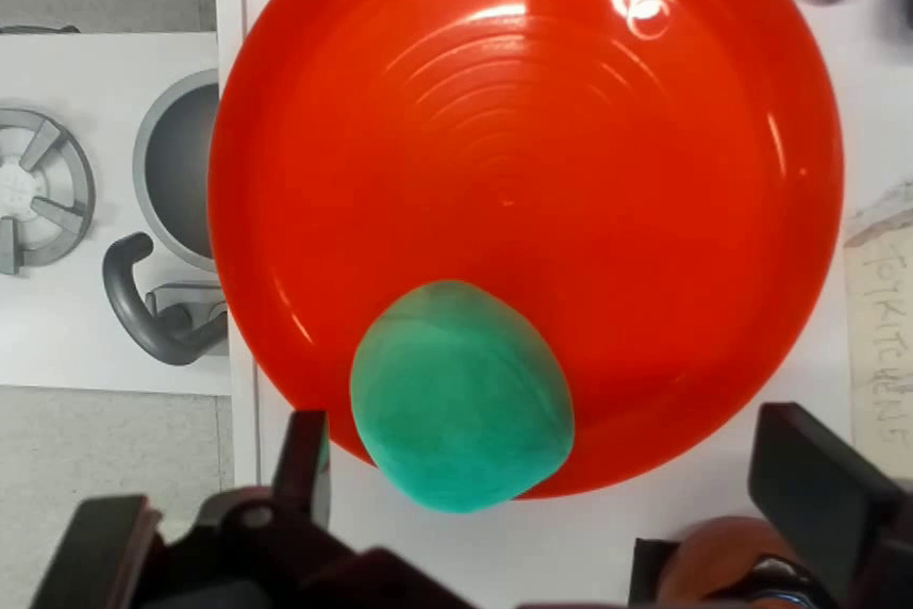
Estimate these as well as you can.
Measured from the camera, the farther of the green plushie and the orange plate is the orange plate.
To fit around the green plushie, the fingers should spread 56 mm.
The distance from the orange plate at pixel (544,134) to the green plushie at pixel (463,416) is 97 mm.
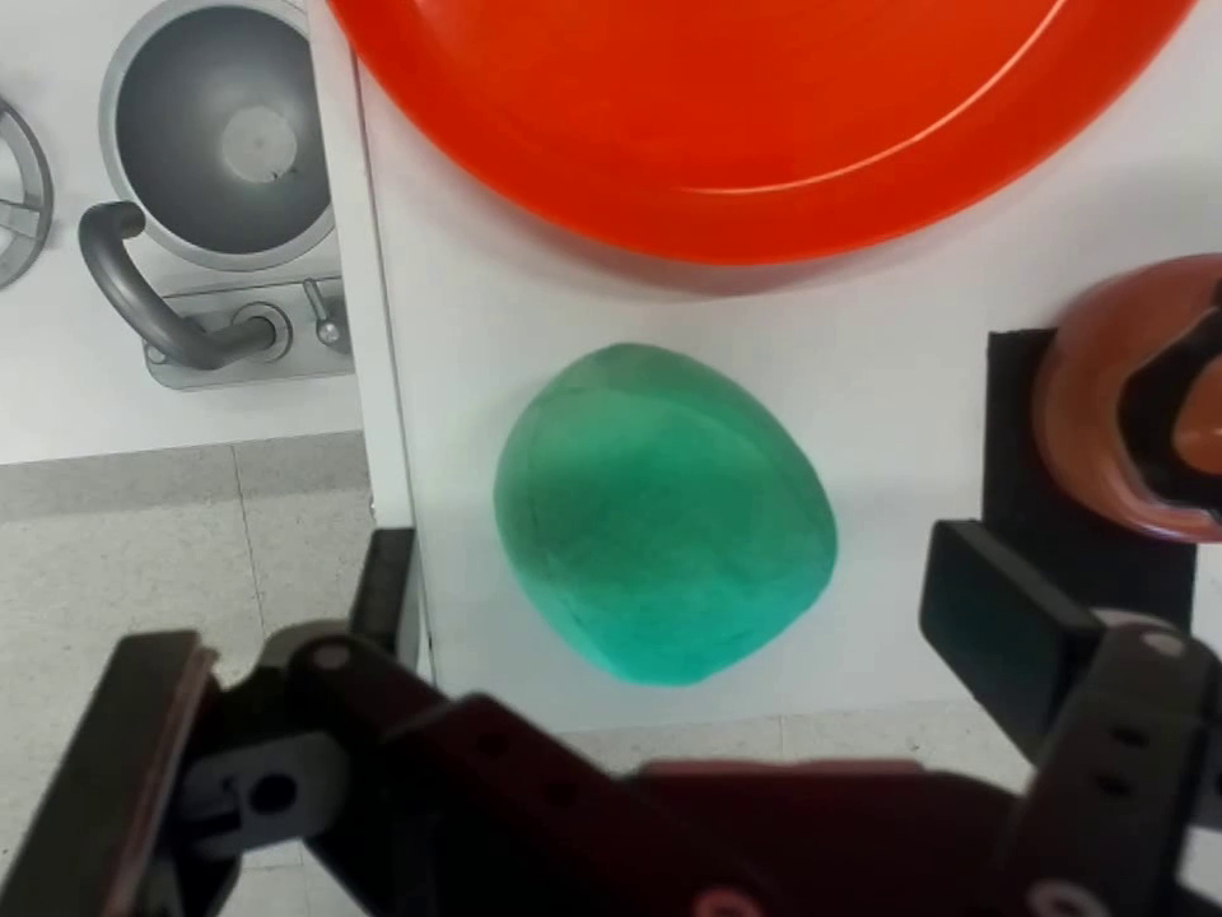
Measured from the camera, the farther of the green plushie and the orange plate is the orange plate.
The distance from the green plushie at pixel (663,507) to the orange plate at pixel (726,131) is 86 mm.
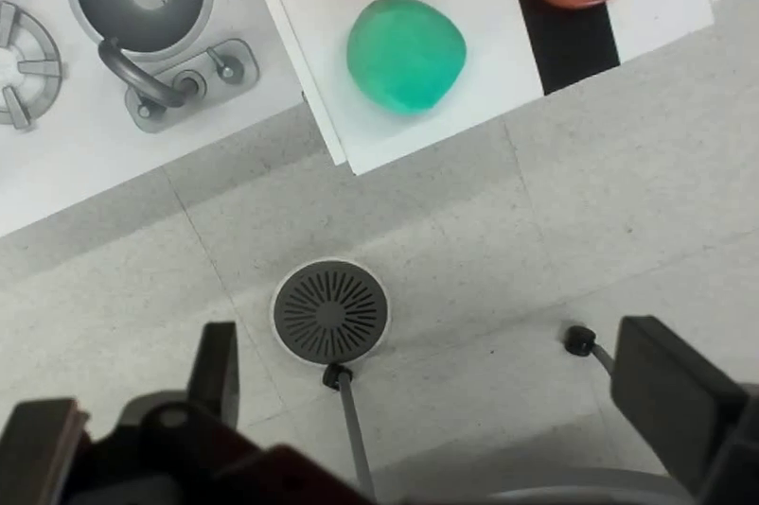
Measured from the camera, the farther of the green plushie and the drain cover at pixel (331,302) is the drain cover.
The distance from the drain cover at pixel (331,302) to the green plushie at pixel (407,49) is 978 mm.
